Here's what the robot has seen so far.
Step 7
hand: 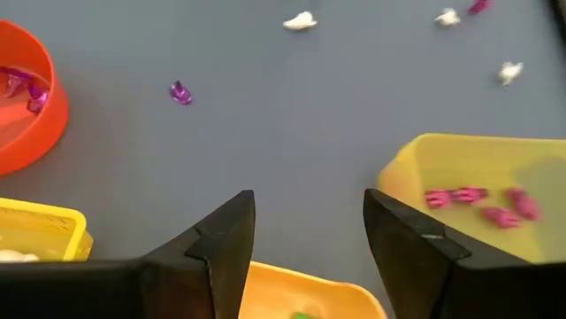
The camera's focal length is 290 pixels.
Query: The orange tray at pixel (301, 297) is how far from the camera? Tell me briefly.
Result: I'd estimate 8.6 inches.
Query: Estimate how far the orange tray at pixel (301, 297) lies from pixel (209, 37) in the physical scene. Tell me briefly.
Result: I get 9.9 inches.
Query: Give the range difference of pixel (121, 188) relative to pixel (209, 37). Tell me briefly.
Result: Estimated -2.5 inches.
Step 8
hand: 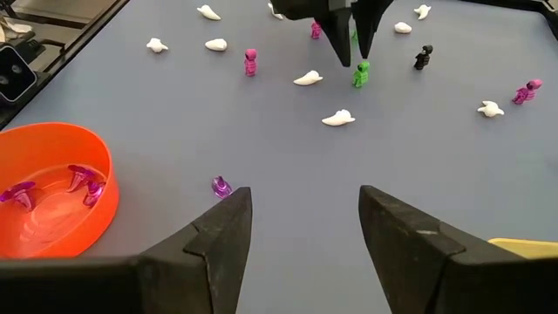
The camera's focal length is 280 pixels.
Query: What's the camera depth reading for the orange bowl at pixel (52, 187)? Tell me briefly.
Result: About 9.6 inches from the camera.
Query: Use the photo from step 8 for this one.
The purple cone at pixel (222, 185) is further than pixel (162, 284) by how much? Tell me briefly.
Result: I'd say 8.6 inches.
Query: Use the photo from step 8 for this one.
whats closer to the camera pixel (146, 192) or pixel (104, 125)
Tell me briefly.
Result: Pretty sure it's pixel (146, 192).
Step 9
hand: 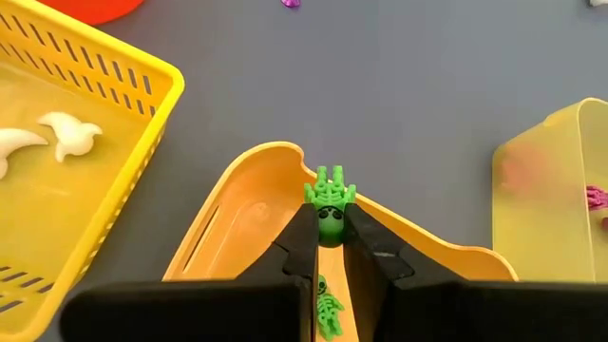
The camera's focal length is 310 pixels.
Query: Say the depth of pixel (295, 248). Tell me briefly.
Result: Close to 2.8 inches.
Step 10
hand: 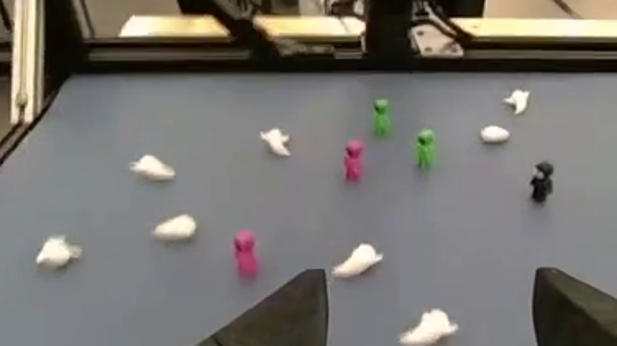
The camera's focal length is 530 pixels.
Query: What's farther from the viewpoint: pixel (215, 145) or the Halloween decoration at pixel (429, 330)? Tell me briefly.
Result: Pixel (215, 145) is the more distant one.
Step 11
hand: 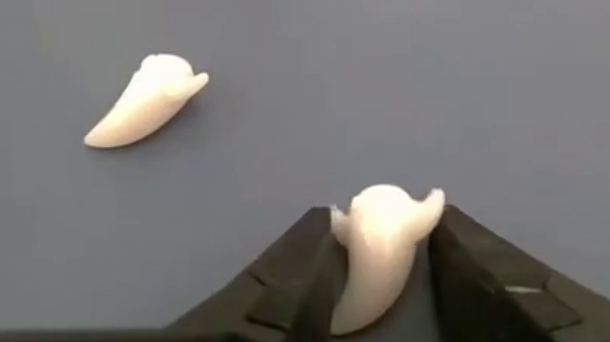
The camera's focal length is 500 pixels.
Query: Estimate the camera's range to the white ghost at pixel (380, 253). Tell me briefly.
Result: Approximately 3.5 inches.
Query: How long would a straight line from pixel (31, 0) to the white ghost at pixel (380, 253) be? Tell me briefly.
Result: Straight line: 5.2 inches.
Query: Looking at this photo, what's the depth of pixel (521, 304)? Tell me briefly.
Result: It's about 2.5 inches away.
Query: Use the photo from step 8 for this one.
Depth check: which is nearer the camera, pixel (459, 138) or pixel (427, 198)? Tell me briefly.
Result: It looks like pixel (427, 198) is nearer.
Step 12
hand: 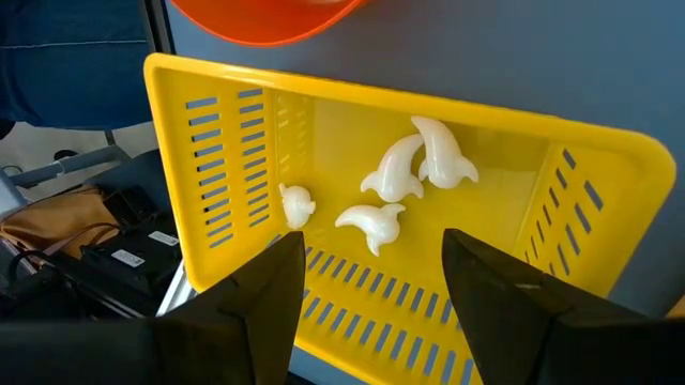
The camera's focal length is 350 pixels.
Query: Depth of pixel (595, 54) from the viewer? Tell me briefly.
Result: The depth is 4.2 inches.
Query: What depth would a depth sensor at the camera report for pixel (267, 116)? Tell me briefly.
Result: Roughly 6.7 inches.
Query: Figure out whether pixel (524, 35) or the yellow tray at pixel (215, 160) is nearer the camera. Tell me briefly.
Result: It looks like pixel (524, 35) is nearer.
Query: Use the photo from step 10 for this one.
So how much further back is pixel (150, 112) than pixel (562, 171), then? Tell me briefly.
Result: I'd say 4.5 inches.
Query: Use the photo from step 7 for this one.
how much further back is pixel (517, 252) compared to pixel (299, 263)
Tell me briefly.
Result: Close to 1.7 inches.
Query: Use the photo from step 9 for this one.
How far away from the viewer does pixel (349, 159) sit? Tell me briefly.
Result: It's 8.1 inches away.
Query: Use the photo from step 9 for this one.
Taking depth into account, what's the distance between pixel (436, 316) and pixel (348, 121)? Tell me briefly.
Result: Just about 6.9 inches.
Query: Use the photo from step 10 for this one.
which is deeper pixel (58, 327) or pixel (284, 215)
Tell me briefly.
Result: It would be pixel (284, 215).
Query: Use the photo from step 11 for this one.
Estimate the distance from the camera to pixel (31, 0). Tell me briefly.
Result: Depth: 6.0 inches.
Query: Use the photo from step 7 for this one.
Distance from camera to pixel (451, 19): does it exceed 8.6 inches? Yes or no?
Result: yes
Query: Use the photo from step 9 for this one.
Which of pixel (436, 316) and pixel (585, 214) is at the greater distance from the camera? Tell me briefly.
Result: The more distant is pixel (585, 214).
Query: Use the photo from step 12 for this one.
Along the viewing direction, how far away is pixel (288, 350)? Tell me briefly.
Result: Somewhere near 3.3 inches.
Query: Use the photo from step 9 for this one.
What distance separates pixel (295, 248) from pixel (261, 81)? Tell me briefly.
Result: Around 6.1 inches, point to point.
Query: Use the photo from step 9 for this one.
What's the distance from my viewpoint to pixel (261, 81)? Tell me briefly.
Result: That's 8.0 inches.
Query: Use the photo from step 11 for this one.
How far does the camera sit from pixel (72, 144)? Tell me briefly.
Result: Looks like 4.8 inches.
